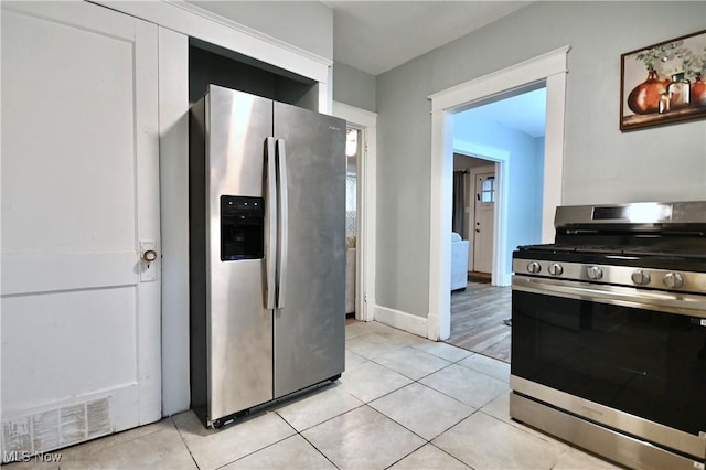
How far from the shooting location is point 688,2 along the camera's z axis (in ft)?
5.61

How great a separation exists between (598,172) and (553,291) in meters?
0.92

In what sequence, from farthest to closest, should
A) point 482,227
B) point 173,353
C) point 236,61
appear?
point 482,227
point 236,61
point 173,353

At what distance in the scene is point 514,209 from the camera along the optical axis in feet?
18.8

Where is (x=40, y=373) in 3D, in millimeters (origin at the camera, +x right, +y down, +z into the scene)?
(-1441, 638, 1509)

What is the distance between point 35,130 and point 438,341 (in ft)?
10.1

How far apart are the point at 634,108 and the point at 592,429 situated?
1717mm

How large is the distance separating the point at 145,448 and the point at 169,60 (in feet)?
6.50

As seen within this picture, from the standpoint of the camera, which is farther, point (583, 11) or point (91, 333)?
point (583, 11)

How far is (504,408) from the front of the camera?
1.92 m

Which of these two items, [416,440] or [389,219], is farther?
[389,219]

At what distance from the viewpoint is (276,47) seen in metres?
2.18

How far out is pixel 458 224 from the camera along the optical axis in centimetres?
796

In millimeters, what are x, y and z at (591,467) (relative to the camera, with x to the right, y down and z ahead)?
(1056, 1027, 1447)

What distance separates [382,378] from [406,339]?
86 cm

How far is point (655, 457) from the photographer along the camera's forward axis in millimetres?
1353

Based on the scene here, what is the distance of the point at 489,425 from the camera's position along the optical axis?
176 cm

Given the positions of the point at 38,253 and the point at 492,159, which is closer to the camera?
the point at 38,253

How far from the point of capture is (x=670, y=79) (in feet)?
5.73

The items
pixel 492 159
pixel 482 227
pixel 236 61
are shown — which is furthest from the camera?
pixel 482 227

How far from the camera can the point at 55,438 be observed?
1.53 m

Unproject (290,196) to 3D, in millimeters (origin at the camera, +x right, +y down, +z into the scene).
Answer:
(-358, -218, 1879)

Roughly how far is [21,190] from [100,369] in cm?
91
